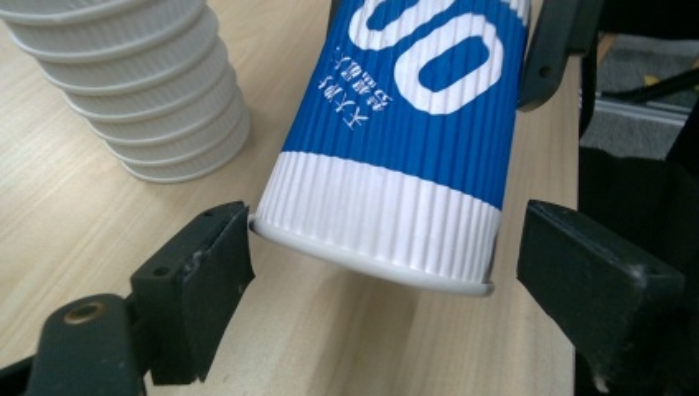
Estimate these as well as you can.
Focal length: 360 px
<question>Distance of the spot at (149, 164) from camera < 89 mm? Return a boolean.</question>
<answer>false</answer>
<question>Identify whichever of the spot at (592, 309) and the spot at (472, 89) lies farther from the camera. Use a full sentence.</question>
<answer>Between the spot at (472, 89) and the spot at (592, 309), the one that lies farther from the camera is the spot at (472, 89).</answer>
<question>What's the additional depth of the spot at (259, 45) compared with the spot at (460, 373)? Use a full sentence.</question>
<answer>The camera's distance to the spot at (259, 45) is greater than its distance to the spot at (460, 373) by 134 mm.</answer>
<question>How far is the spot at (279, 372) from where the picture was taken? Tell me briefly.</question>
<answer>The spot at (279, 372) is at a depth of 138 mm.</answer>
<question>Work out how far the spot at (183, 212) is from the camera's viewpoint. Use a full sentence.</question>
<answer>The z-distance from the camera to the spot at (183, 212) is 183 mm.</answer>
